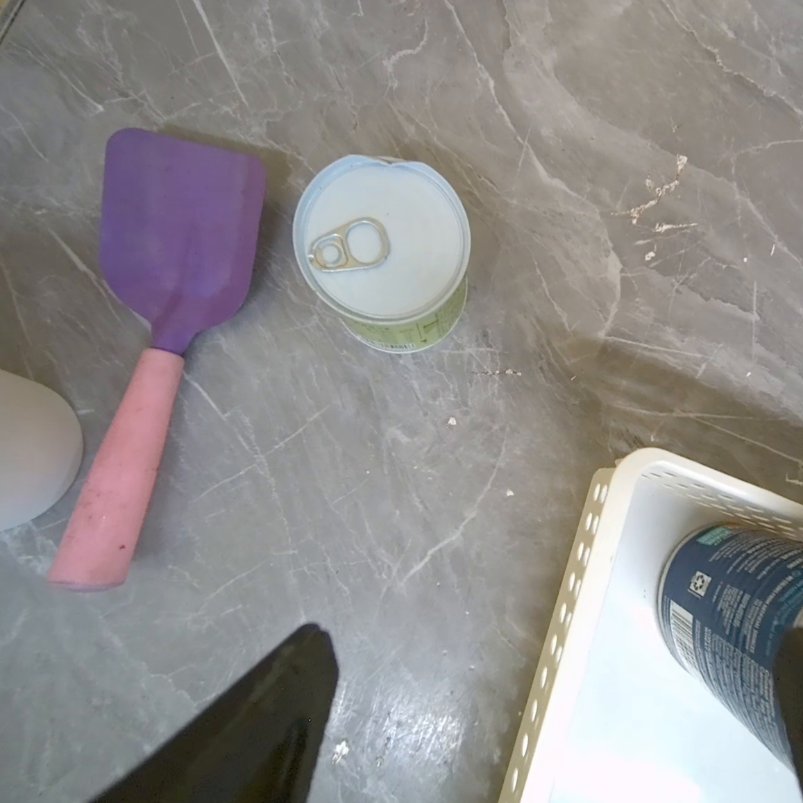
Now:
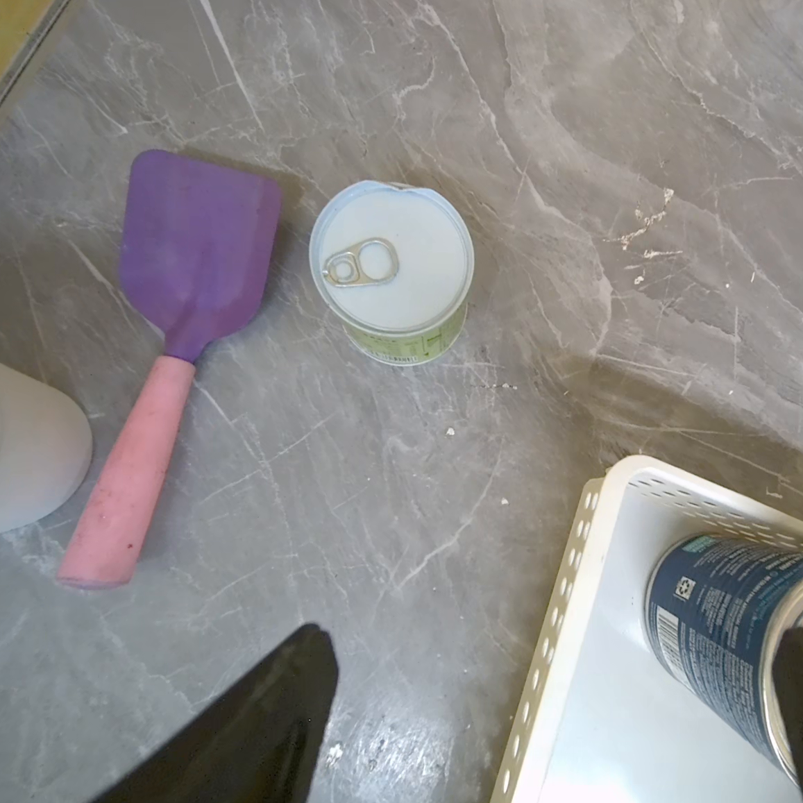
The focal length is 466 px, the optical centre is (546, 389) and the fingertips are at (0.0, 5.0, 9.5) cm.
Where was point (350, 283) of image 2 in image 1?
[338, 267]
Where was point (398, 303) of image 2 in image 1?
[390, 288]
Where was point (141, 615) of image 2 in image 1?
[140, 615]
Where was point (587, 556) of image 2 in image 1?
[596, 553]
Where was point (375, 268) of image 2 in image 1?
[365, 251]
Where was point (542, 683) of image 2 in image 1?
[550, 682]
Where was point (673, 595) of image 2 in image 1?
[687, 591]
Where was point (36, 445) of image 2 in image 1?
[19, 444]
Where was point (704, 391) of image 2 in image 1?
[720, 374]
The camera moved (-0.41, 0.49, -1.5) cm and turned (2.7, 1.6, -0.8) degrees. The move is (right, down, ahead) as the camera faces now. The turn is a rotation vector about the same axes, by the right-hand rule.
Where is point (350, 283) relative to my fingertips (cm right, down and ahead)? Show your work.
Match in image 1: (338, 267)
Lens distortion: small
With the camera's turn undone = (338, 267) rotated by (-2.7, -1.6, 0.8) degrees = (326, 286)
Disparity in x = 326 - 350 = -24 px
Pixels from centre = 326 - 546 = -220 px
Depth = (focal length · move right - pixels from centre · move ahead) / disparity = (466 · (-0.41) - (-220) · (-1.5)) / (-24) = (-191.06 - 330) / (-24) = -521.06 / (-24) = 21.7 cm
Right of the camera ≈ -9.2 cm
Down from the camera ≈ -4.6 cm
Offset = (right, down, depth) - fingertips = (-9.2, -4.6, 21.7) - (0.0, 5.0, 9.5) = (-9.2, -9.6, 12.2) cm
Between the fingers? no
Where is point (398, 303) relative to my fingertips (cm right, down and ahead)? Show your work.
Match in image 1: (390, 288)
Lens distortion: small
With the camera's turn undone = (390, 288) rotated by (-2.7, -1.6, 0.8) degrees = (378, 308)
Disparity in x = 378 - 398 = -20 px
Pixels from centre = 378 - 546 = -168 px
Depth = (focal length · move right - pixels from centre · move ahead) / disparity = (466 · (-0.41) - (-168) · (-1.5)) / (-20) = (-191.06 - 252) / (-20) = -443.06 / (-20) = 22.2 cm
Right of the camera ≈ -7.1 cm
Down from the camera ≈ -3.8 cm
Offset = (right, down, depth) - fingertips = (-7.1, -3.8, 22.2) - (0.0, 5.0, 9.5) = (-7.1, -8.8, 12.7) cm
Between the fingers? no
